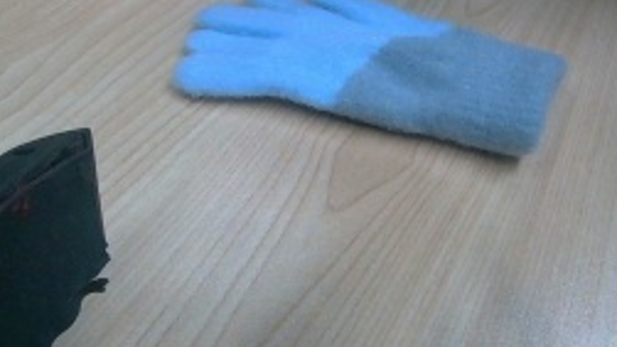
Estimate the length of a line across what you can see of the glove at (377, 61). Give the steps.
Real size ≈ 13.1 cm
Opposite edges: (199, 28), (554, 95)
Size in the image = √((554 − 199)² + (95 − 28)²) = 361 px
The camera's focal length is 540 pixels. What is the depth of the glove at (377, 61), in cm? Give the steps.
Distance from the camera = focal length × real size ÷ size in the image = 540 × 13.1 ÷ 361 = 19.6 cm
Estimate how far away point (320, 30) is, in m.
0.20
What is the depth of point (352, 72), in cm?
18.2
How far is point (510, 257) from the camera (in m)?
0.15
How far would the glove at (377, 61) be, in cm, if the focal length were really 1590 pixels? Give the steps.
Distance from the camera = focal length × real size ÷ size in the image = 1590 × 13.1 ÷ 361 = 57.7 cm
